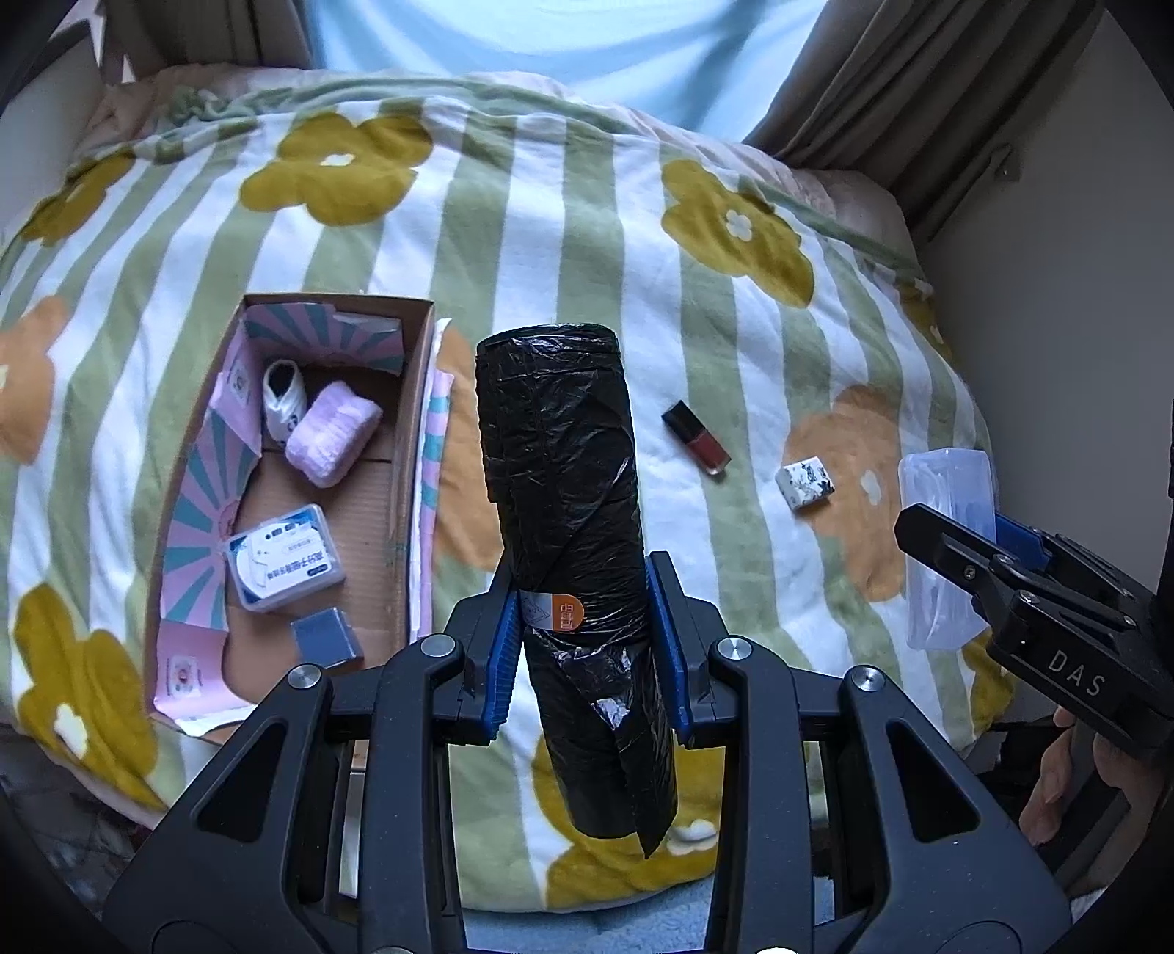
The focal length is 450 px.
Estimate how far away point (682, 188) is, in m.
0.58
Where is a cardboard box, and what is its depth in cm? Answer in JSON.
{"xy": [373, 501], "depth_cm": 35.9}
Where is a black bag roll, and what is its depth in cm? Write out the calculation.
Position in the image: (552, 392)
Opposite edges: (522, 600), (646, 584)
Apparent size = √((646 − 522)² + (600 − 584)²) = 125 px
Real size ≈ 3.0 cm
Distance from the camera = focal length × real size / apparent size = 450 × 3.0 / 125 = 10.8 cm
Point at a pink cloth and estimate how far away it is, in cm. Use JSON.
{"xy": [340, 422], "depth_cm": 34.3}
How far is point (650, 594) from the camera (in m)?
0.11
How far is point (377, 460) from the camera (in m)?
0.38
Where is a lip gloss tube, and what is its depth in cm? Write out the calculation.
Position in the image: (682, 422)
Opposite edges: (671, 408), (723, 470)
Apparent size = √((723 − 671)² + (470 − 408)²) = 81 px
Real size ≈ 8.5 cm
Distance from the camera = focal length × real size / apparent size = 450 × 8.5 / 81 = 47.2 cm
